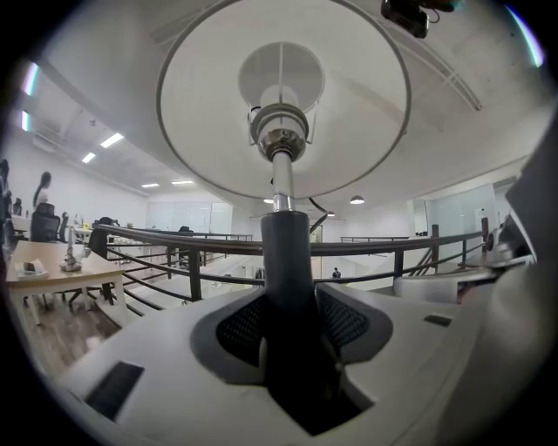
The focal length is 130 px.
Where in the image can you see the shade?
[362,96]

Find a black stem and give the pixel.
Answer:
(288, 262)

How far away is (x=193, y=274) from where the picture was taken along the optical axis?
722mm

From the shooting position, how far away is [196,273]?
72.6cm

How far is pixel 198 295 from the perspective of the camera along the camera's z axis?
2.316 ft
